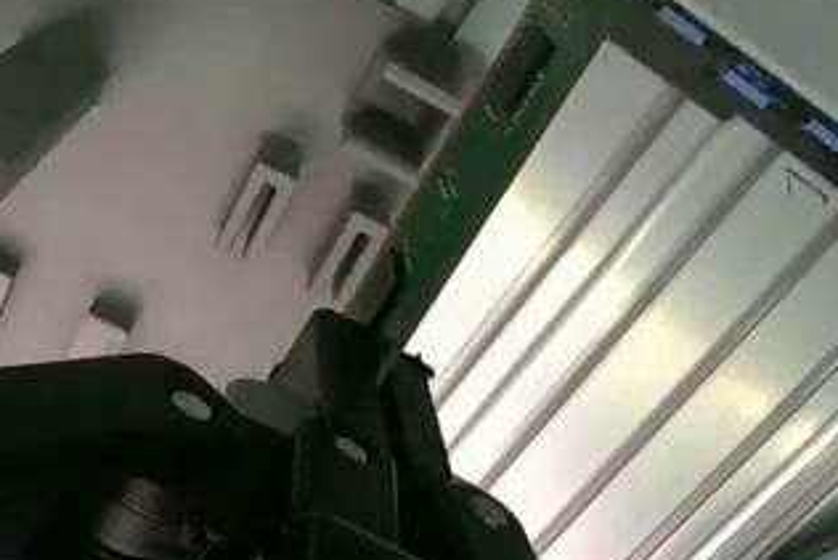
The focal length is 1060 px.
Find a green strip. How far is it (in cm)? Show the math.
Position in the image: (560, 35)
Edges: (449, 138), (512, 177)
Size in the image = sqrt((512 - 449)^2 + (177 - 138)^2) = 74 px
Real size ≈ 1.2 cm
Depth = focal length * real size / size in the image = 1060 * 1.2 / 74 = 17.2 cm
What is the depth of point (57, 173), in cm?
37.4
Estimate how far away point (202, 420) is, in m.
0.12
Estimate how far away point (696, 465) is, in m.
0.43
